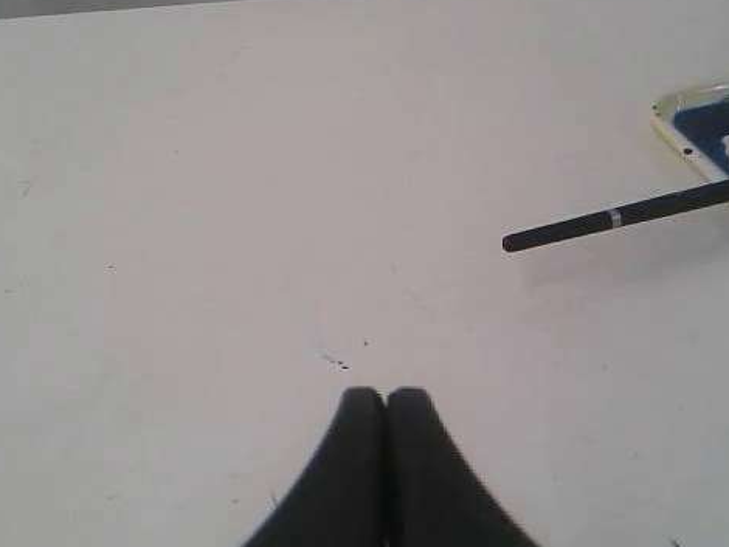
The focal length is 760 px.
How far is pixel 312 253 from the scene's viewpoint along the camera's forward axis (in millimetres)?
401

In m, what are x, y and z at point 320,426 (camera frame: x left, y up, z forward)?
(0.018, -0.063, 0.318)

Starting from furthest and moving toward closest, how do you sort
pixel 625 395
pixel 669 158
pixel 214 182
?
pixel 214 182, pixel 669 158, pixel 625 395

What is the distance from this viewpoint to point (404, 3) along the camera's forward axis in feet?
2.119

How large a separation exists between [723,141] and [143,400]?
0.343 metres

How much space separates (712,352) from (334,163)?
23.9cm

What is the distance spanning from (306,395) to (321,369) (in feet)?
0.049

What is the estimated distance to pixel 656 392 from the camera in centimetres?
31.6

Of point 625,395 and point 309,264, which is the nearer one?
point 625,395

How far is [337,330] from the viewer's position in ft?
1.168

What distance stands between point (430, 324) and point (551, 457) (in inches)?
3.29

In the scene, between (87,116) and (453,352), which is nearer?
(453,352)

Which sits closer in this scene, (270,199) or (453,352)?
(453,352)

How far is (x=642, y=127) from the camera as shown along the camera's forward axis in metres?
0.460

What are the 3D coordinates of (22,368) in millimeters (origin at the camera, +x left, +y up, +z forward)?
(157, -43, 358)

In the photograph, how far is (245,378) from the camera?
0.340 metres

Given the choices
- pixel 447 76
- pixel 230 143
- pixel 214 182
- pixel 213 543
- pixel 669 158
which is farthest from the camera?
pixel 447 76

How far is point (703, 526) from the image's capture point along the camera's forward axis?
0.892ft

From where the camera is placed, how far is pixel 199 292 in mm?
387

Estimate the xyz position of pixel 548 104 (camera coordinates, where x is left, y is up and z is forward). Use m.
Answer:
(-0.120, 0.110, 0.492)

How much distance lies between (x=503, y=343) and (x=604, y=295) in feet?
0.186

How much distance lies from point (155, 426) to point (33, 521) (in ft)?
0.181

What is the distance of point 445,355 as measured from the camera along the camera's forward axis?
339 millimetres
